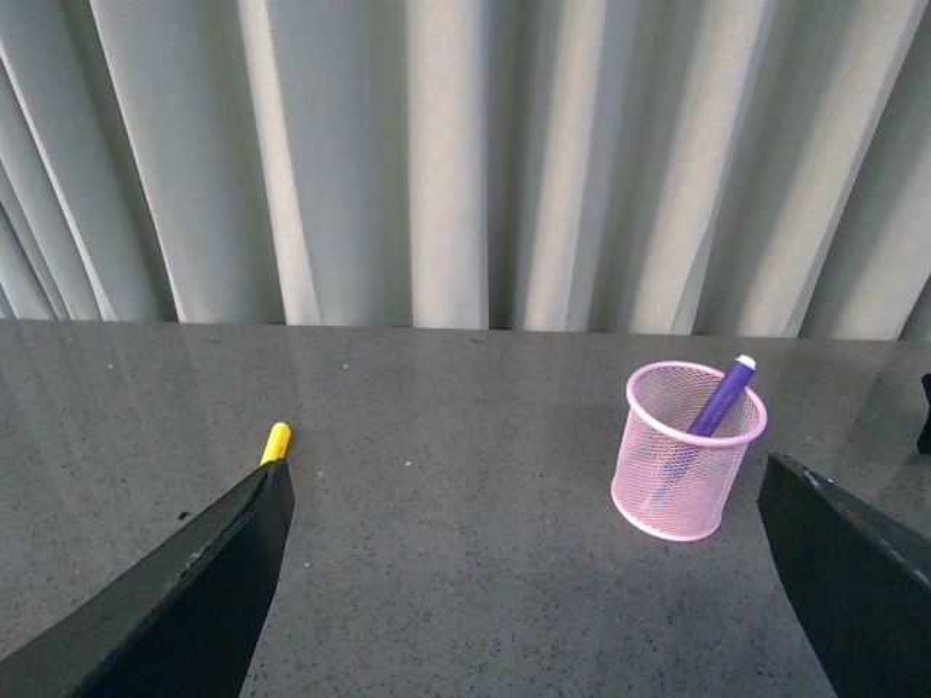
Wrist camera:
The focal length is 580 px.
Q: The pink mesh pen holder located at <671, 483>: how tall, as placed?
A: It stands 9.7 centimeters high.
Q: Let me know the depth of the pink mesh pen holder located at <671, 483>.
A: Maybe 38.2 centimeters.
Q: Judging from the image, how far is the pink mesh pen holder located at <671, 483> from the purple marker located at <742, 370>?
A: Estimated: 8.9 centimeters.
